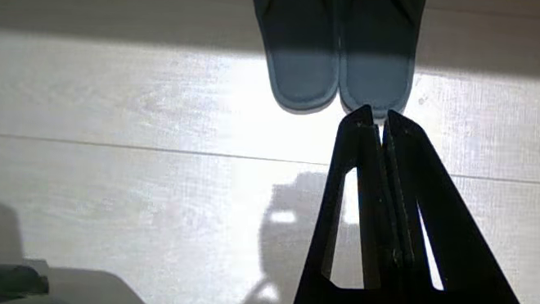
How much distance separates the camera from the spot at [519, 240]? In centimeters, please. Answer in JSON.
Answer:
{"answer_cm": 56.5}
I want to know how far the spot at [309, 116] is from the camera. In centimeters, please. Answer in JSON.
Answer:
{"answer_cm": 60.6}
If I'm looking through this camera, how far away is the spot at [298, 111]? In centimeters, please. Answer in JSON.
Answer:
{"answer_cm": 60.7}
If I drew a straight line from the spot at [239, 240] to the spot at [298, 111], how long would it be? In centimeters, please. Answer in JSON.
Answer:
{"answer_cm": 16.0}
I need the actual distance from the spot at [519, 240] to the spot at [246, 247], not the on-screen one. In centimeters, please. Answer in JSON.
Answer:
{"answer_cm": 30.7}
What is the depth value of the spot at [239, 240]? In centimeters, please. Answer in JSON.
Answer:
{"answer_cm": 59.9}
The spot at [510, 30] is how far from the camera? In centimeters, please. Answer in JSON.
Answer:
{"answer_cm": 59.0}
